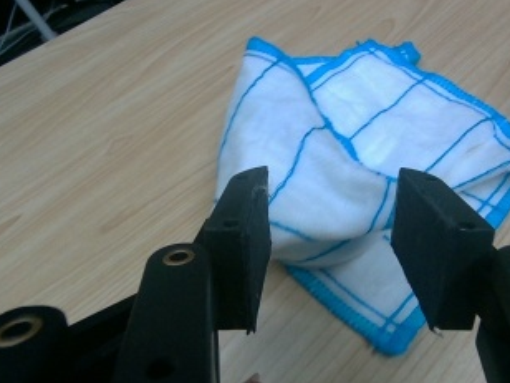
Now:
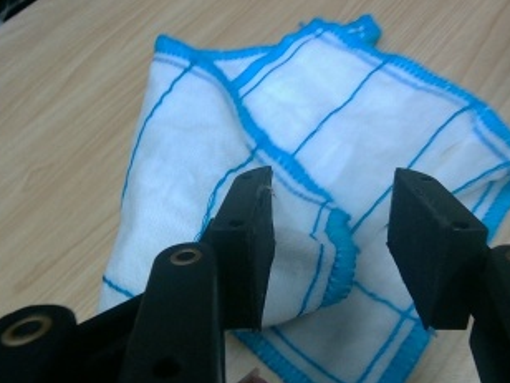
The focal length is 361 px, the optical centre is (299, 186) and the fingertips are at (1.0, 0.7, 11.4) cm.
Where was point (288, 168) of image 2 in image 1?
[347, 148]
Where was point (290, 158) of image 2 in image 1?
[348, 141]
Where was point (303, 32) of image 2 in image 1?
[359, 48]
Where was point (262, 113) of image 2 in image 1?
[327, 105]
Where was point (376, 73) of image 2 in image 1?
[417, 86]
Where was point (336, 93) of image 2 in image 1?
[385, 98]
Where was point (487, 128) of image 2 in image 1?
[505, 135]
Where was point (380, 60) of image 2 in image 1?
[420, 76]
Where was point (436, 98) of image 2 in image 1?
[465, 109]
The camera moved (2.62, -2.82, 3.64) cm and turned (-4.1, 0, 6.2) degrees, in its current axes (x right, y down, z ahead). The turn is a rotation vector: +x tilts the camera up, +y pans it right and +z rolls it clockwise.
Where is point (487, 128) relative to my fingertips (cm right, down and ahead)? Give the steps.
Same point in image 1: (505, 135)
Lens distortion: small
Corrected for the turn = (505, 135) rotated by (4.1, 0, -6.2) degrees = (500, 86)
Parallax in y = 86 - 128 = -42 px
Pixels from centre = 86 - 186 = -100 px
Depth = (focal length · move down - pixels from centre · move ahead) / parallax = (361 · (-2.82) - (-100) · 3.64) / (-42) = (-1018.02 - (-364)) / (-42) = -654.02 / (-42) = 15.6 cm
Right of the camera = (x - centre x) · depth / focal length = (487 - 299) · 15.6 / 361 = 8.1 cm
Down from the camera = (y - centre y) · depth / focal length = (128 - 186) · 15.6 / 361 = -2.5 cm
From the fingertips = (right, down, depth) - fingertips = (8.1, -2.5, 15.6) - (1.0, 0.7, 11.4) = (7.1, -3.2, 4.2) cm
Is that point where the fingertips would close? no
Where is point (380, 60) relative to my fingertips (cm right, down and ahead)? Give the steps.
Same point in image 1: (420, 76)
Lens distortion: small
Corrected for the turn = (420, 76) rotated by (4.1, 0, -6.2) degrees = (409, 34)
Parallax in x = 409 - 380 = 29 px
Pixels from centre = 409 - 299 = 110 px
Depth = (focal length · move right - pixels from centre · move ahead) / parallax = (361 · 2.62 - 110 · 3.64) / 29 = (945.82 - 400.4) / 29 = 545.42 / 29 = 18.8 cm
Right of the camera = (x - centre x) · depth / focal length = (380 - 299) · 18.8 / 361 = 4.2 cm
Down from the camera = (y - centre y) · depth / focal length = (60 - 186) · 18.8 / 361 = -6.6 cm
From the fingertips = (right, down, depth) - fingertips = (4.2, -6.6, 18.8) - (1.0, 0.7, 11.4) = (3.2, -7.3, 7.4) cm
Is that point where the fingertips would close? no
